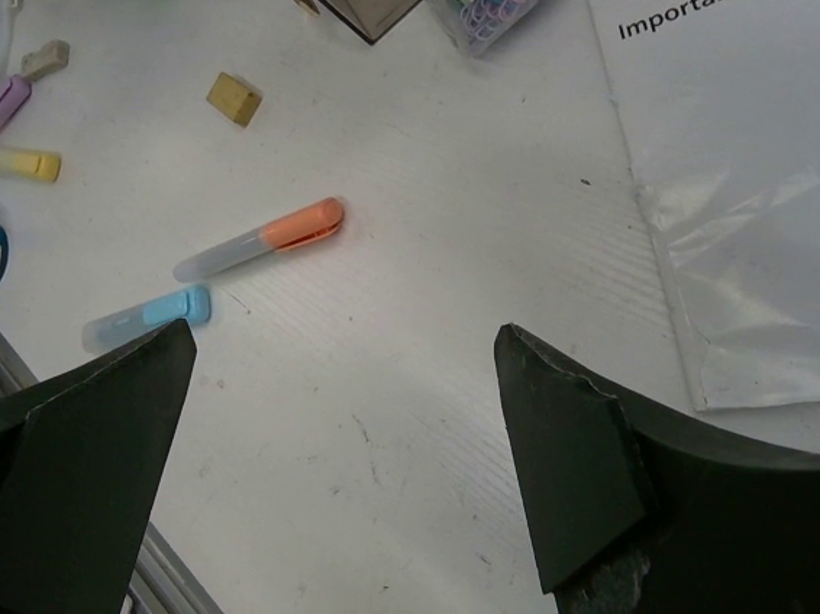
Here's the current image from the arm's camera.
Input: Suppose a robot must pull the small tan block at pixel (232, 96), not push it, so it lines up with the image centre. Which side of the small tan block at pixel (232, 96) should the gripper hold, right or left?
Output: Right.
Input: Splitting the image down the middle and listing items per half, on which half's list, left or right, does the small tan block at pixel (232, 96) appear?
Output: Left.
